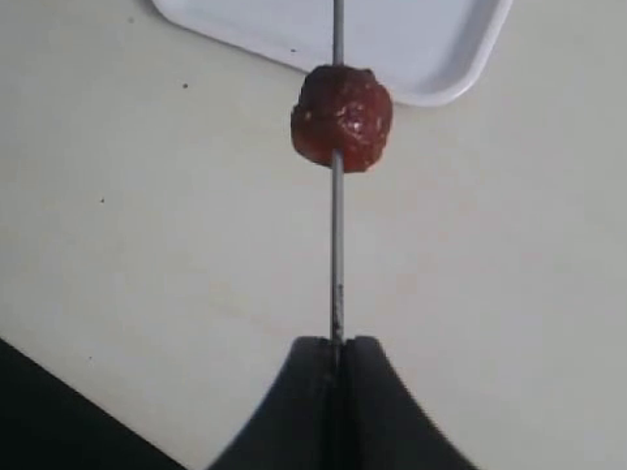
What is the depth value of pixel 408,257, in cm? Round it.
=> 31 cm
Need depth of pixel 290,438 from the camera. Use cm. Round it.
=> 8 cm
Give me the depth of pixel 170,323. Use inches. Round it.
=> 13 in
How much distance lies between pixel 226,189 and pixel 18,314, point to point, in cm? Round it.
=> 13 cm
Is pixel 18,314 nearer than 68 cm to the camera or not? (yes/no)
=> yes
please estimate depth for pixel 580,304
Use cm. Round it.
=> 29 cm
